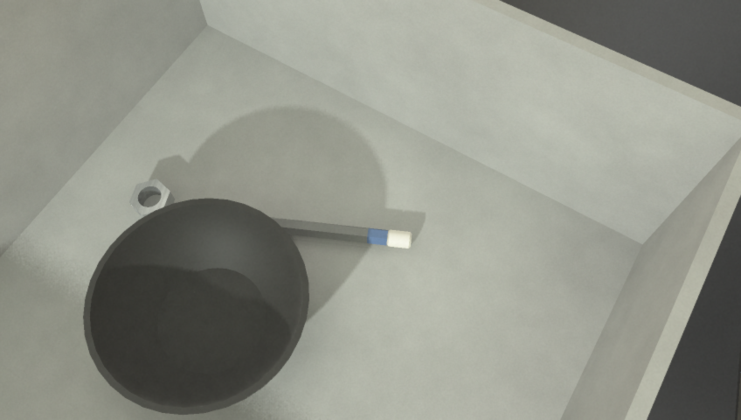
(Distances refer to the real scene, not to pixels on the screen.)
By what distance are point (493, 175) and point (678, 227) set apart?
0.113m

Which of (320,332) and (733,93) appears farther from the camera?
(733,93)

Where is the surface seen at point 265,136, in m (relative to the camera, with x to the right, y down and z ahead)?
(-0.061, -0.042, 0.394)

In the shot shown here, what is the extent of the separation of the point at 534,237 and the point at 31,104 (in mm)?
262

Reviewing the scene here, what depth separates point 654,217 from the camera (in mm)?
339

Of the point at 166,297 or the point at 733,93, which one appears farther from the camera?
the point at 733,93

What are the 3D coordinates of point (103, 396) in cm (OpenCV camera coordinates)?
(-12.9, 9.0, 33.2)

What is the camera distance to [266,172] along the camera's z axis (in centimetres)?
38.4

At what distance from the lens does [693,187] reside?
305mm

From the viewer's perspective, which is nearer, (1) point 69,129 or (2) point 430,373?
(2) point 430,373

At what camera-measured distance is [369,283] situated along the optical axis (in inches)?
14.01

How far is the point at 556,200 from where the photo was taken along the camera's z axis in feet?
1.232

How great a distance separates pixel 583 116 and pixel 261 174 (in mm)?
175

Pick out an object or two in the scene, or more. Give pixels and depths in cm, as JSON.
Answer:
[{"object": "nut", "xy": [148, 192], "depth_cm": 37.4}]

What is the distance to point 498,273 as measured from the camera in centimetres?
35.8

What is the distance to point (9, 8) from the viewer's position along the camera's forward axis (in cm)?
29.3

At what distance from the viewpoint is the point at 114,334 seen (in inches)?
12.77

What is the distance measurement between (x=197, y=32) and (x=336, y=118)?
10.7cm
